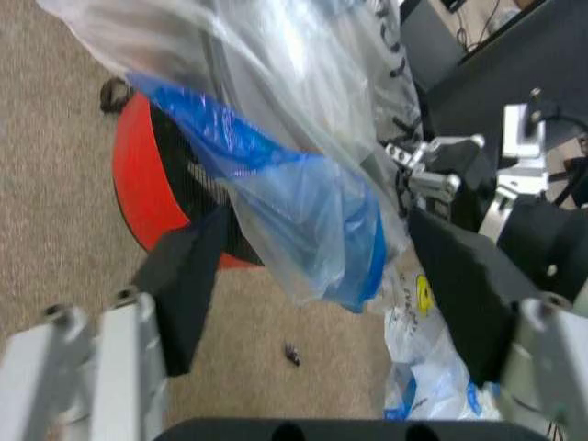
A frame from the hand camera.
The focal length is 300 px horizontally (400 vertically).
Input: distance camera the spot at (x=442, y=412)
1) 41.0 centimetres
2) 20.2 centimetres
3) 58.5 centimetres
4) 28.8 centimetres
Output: 3
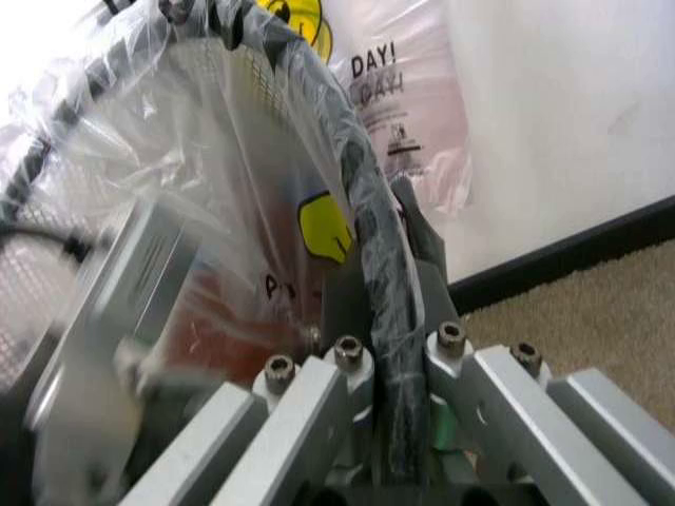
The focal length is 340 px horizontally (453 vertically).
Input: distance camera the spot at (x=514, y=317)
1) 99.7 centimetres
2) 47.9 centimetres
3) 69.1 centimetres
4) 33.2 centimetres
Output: 2
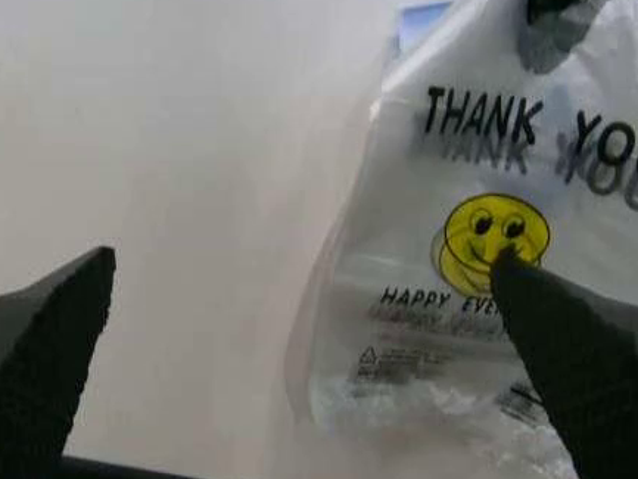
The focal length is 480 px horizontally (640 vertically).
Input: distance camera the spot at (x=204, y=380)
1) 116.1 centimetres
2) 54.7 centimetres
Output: 2
